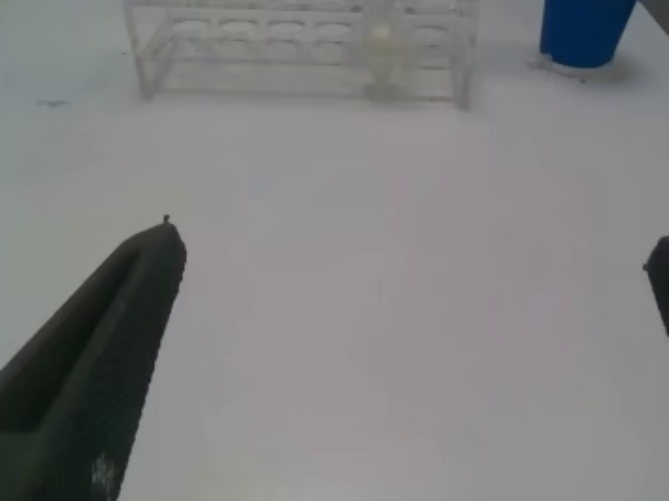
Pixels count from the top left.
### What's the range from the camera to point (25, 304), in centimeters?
I'd estimate 30.5 centimeters.

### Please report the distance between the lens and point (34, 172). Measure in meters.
Depth: 0.387 meters.

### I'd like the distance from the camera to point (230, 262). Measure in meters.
Its depth is about 0.324 meters.

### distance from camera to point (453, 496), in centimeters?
22.8 centimeters from the camera.

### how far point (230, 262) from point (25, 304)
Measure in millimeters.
My estimate is 101 millimeters.

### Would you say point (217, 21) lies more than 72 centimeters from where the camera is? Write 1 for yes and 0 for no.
0

